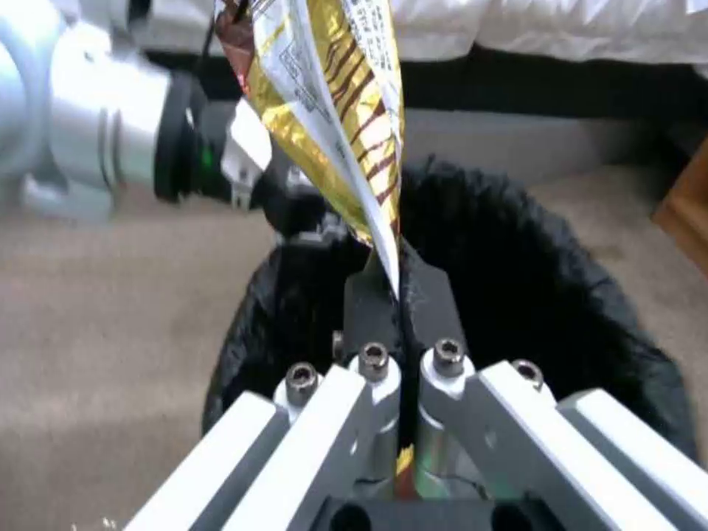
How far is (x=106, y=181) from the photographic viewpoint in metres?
0.24

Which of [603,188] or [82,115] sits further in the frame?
[603,188]

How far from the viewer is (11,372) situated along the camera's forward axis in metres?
0.55

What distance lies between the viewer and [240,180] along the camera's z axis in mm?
254

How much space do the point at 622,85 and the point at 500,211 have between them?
917mm

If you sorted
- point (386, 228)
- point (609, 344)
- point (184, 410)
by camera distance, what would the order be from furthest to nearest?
point (184, 410), point (609, 344), point (386, 228)

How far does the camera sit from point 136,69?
9.18 inches

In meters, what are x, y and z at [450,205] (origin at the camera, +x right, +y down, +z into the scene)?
(0.074, -0.035, 0.277)

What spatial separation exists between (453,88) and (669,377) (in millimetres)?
713

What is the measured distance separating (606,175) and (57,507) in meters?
1.46

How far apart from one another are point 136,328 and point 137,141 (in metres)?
0.48

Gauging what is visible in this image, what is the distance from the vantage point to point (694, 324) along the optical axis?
2.682ft

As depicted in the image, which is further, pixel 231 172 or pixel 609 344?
pixel 231 172

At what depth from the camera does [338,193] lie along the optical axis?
0.12m

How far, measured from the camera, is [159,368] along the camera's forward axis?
1.921ft

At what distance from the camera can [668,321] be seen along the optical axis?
2.669 ft

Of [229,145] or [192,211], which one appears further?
[192,211]

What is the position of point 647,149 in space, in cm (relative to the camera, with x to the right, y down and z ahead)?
(105.4, -31.5, 127.9)

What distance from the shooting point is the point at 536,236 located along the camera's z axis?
0.23 m

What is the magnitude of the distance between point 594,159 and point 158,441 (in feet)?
4.24

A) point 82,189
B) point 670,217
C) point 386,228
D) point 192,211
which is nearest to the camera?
point 386,228

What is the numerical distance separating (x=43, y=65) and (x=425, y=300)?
24.8 centimetres

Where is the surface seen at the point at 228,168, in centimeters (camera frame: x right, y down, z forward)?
(-8.9, -5.2, 25.2)
